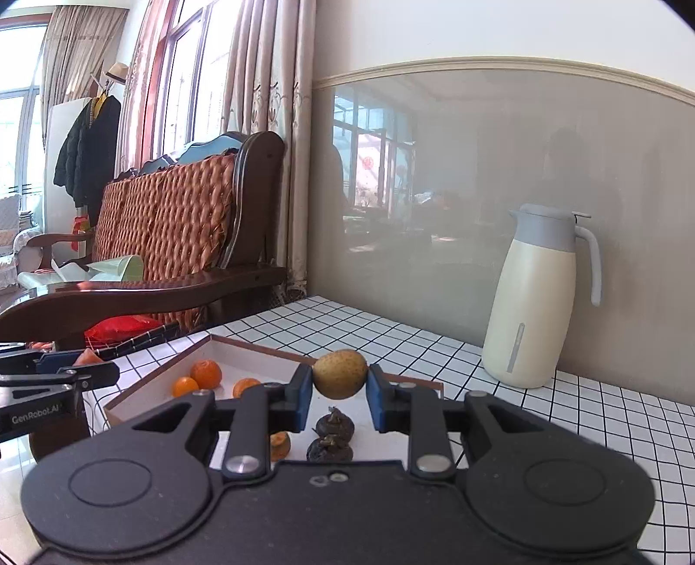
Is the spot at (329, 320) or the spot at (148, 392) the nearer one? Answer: the spot at (148, 392)
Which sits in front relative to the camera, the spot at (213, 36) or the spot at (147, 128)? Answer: the spot at (213, 36)
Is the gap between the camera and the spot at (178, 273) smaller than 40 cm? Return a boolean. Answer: false
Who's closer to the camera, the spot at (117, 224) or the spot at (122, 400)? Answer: the spot at (122, 400)
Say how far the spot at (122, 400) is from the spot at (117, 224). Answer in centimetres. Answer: 144.3 cm
